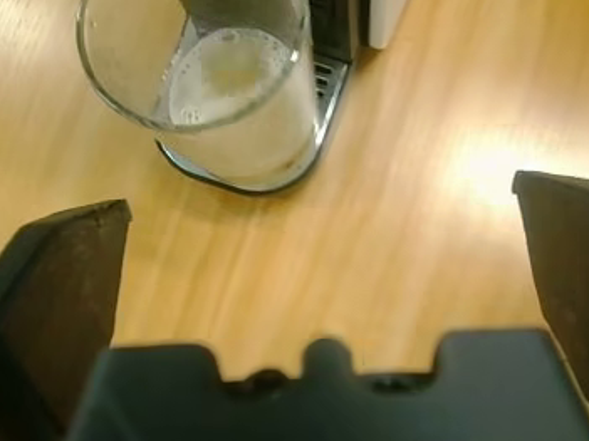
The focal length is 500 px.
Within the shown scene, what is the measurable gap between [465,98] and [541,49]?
0.153 feet

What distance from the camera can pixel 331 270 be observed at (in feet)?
0.807

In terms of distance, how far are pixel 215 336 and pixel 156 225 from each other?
65mm

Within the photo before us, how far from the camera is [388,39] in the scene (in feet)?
0.825

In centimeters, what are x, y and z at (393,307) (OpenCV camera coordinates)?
(4.8, 4.3, 23.9)

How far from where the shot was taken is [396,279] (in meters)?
0.241

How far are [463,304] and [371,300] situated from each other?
0.145 feet

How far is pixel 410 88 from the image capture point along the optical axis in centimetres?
25.9

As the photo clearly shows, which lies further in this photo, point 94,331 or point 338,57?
point 338,57

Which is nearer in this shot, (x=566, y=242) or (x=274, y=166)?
(x=566, y=242)

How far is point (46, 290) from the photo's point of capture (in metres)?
0.089

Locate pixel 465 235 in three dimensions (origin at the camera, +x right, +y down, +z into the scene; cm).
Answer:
(8.4, 0.7, 24.1)

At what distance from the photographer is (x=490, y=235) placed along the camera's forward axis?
0.239m

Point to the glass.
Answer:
(198, 47)

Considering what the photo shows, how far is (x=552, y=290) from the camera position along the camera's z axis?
10.2 cm

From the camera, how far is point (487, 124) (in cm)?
25.0

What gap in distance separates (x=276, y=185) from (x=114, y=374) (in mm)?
178

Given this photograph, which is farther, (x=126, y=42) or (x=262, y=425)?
(x=126, y=42)
